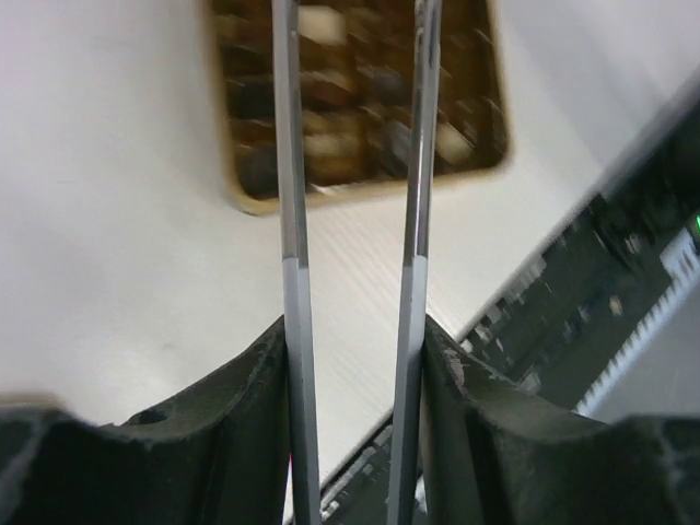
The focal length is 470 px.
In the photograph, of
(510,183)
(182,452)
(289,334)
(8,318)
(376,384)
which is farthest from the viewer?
(510,183)

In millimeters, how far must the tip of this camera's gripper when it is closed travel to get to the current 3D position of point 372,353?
196

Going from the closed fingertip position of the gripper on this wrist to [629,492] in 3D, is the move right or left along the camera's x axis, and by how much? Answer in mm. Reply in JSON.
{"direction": "right", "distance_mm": 19}

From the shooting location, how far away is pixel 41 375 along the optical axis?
0.937ft

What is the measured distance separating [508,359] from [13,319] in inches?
13.24

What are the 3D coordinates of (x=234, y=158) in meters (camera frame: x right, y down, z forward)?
(-0.064, -0.058, 0.265)

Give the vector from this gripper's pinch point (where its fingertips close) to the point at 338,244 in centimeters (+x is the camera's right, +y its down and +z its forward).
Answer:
(-1.0, -3.2, 18.3)

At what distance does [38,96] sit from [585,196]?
397mm

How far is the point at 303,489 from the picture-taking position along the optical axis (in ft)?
0.40

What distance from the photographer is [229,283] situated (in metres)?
0.31

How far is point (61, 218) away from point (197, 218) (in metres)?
0.08

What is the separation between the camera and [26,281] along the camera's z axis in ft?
0.93

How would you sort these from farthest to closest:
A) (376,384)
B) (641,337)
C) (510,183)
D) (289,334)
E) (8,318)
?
(641,337) > (510,183) > (376,384) > (8,318) > (289,334)

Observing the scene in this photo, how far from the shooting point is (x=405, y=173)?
302mm

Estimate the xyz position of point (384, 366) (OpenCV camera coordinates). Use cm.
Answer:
(2.5, 7.6, 34.2)

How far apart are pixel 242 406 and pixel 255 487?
0.045ft

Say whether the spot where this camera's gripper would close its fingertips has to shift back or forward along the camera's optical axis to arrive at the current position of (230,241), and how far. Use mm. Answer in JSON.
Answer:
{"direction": "forward", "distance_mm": 164}

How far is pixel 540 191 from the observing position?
0.38 metres

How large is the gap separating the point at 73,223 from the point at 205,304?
0.301 ft

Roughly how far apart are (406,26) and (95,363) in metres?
0.29

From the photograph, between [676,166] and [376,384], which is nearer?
[376,384]

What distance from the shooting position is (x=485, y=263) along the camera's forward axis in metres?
0.36

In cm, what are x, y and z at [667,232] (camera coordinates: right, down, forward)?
(27.7, -2.6, 40.2)

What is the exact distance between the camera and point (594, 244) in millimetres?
386

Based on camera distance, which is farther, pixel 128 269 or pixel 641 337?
pixel 641 337

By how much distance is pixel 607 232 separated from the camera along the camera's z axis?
0.38 m
